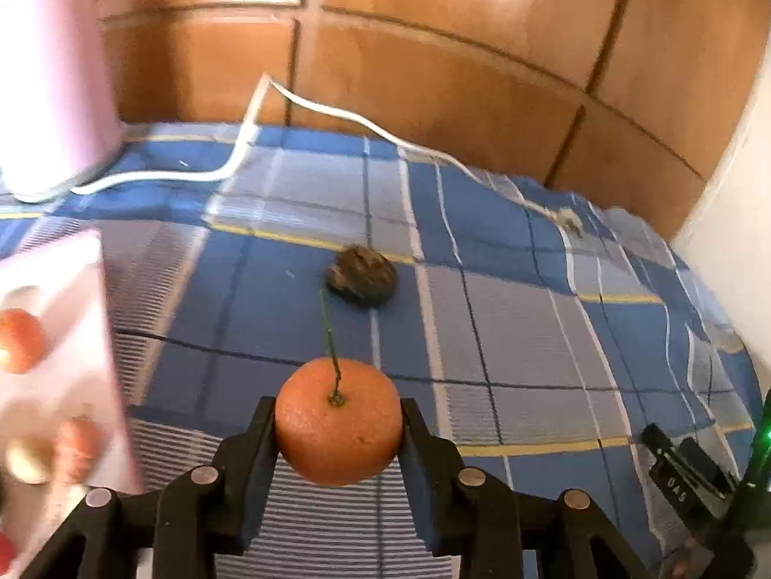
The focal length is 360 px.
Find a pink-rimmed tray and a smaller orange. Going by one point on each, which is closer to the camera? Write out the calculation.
Pink-rimmed tray: at (56, 280), depth ≈ 20.3 cm
Smaller orange: at (333, 444), depth ≈ 8.9 cm
Comparison: 8.9 < 20.3
Closer to the camera: smaller orange
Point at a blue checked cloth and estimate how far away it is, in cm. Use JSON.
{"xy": [536, 343], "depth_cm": 25.1}
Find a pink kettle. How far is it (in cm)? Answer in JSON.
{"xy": [69, 131], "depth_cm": 23.9}
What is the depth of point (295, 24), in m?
0.323
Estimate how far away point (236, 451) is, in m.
0.083
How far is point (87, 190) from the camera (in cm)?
27.4
